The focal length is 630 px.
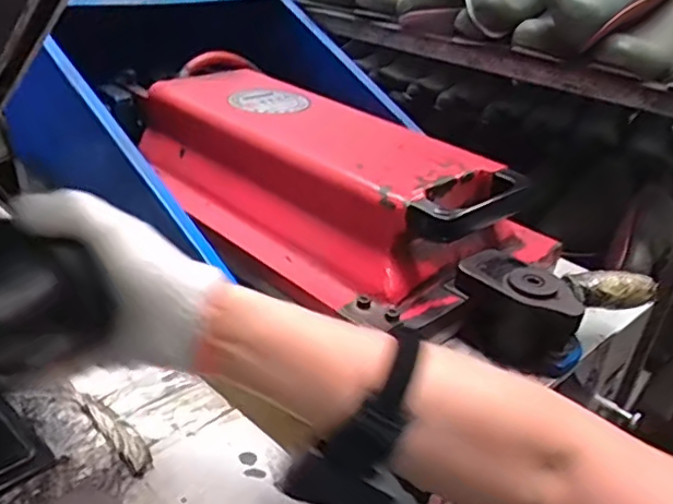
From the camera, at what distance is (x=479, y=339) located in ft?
1.904

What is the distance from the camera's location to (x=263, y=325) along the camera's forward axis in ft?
1.203

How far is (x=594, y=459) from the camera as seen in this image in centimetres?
34.4

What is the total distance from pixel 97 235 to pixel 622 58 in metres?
0.576

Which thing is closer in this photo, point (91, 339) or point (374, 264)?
point (91, 339)

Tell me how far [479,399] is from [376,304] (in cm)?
17.9

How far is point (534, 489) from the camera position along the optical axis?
33.8 centimetres

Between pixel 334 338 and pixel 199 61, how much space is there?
599 millimetres

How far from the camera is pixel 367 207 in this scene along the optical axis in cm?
56.7

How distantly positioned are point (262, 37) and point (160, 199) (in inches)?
19.41

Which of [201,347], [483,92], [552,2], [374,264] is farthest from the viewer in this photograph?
[483,92]

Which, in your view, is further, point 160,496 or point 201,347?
point 160,496

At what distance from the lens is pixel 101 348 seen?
1.273ft

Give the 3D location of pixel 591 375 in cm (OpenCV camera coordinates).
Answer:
(27.2, 13.2, 66.6)

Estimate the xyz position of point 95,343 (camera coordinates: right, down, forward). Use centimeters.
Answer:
(-14.8, 5.6, 38.4)

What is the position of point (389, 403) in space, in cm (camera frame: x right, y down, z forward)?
(3.1, 8.8, 36.3)

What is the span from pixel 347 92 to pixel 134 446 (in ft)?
2.064

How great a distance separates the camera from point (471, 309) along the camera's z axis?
0.573 metres

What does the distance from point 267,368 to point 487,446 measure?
0.133 m

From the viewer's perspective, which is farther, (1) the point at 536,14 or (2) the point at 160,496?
(1) the point at 536,14

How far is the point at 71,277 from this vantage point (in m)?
0.364

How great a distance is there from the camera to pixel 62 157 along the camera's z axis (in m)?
0.708

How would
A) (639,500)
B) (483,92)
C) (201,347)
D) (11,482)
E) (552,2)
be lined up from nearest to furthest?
(639,500)
(201,347)
(11,482)
(552,2)
(483,92)
